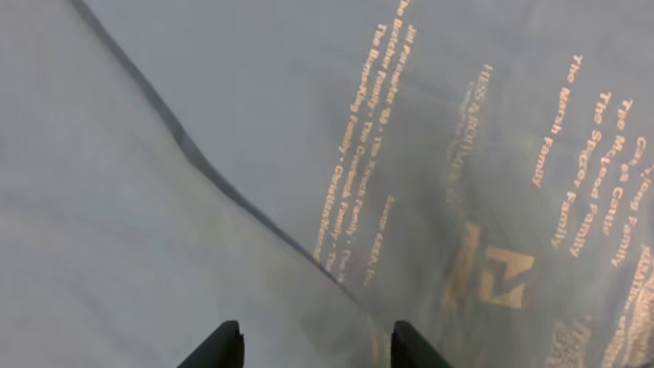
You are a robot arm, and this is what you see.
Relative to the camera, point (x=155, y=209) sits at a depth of 0.210 meters.
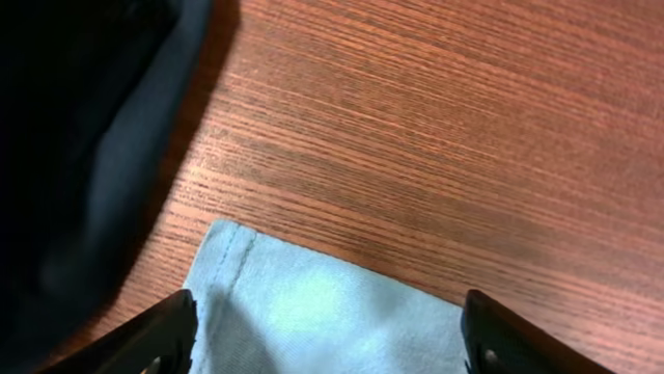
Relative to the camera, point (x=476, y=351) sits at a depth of 0.087 meters.
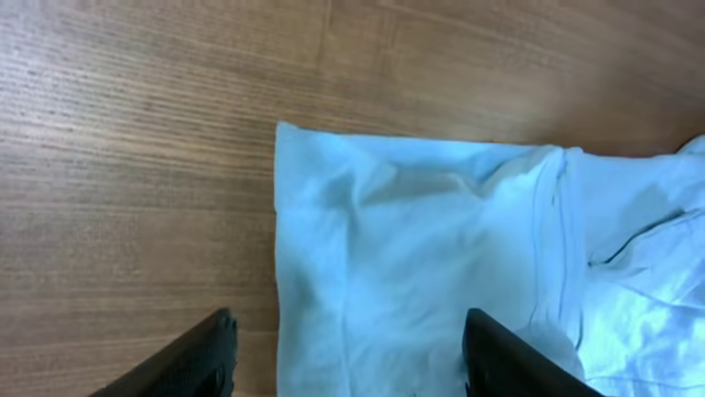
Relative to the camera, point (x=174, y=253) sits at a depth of 0.176 meters.
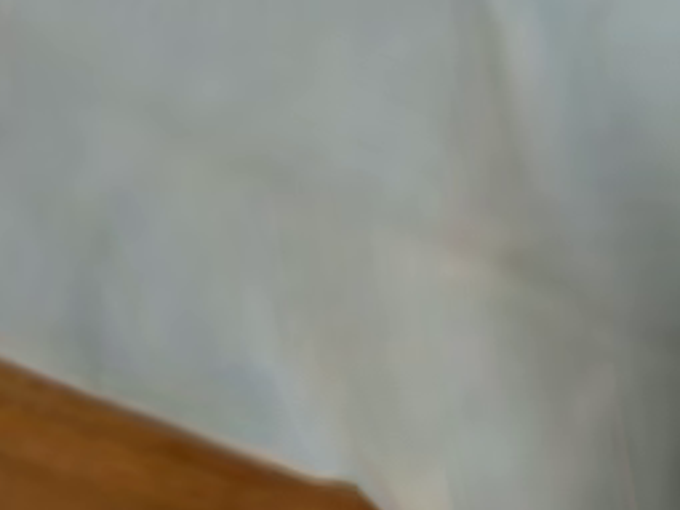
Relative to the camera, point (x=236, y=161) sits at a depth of 0.133 meters.
